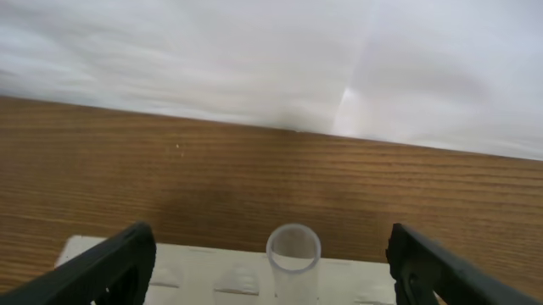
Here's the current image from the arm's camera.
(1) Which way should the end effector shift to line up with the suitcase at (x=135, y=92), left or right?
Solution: I don't see the suitcase anywhere in the frame.
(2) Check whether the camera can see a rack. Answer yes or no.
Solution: Yes
